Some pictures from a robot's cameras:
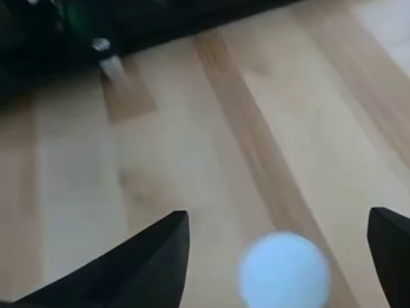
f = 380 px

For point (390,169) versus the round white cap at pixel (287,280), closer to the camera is the round white cap at pixel (287,280).
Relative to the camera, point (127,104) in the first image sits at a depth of 24.5 cm.
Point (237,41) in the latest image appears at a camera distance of 26.0 cm.
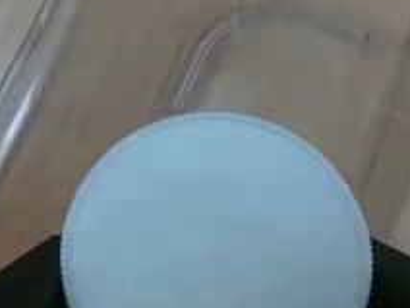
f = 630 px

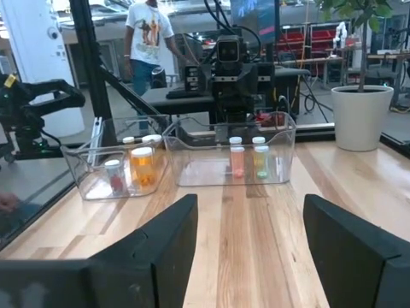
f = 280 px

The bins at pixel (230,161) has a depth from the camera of 54.9 cm.
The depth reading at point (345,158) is 63.3 cm.
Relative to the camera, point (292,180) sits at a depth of 55.5 cm.
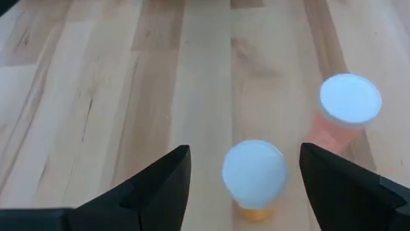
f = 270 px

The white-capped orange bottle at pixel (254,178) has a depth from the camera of 10.5 cm.
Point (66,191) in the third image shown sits 61.3 cm from the camera.
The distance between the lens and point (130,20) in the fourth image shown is 26.0 cm.
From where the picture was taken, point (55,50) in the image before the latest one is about 349.8 cm away.
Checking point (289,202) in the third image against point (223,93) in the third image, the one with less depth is point (289,202) in the third image.
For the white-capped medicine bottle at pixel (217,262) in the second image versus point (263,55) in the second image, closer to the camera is the white-capped medicine bottle at pixel (217,262) in the second image.
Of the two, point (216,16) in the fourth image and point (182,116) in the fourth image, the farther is point (216,16) in the fourth image.
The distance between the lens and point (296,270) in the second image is 8.8 cm.
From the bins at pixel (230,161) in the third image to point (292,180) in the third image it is 13.4 cm.
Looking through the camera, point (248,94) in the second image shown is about 17.0 cm away.
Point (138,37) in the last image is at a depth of 24.6 cm.
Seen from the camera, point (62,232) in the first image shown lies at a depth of 20.0 cm.
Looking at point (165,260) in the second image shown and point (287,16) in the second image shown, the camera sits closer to point (165,260) in the second image shown.
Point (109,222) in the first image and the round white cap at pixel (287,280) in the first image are 11.8 cm apart.
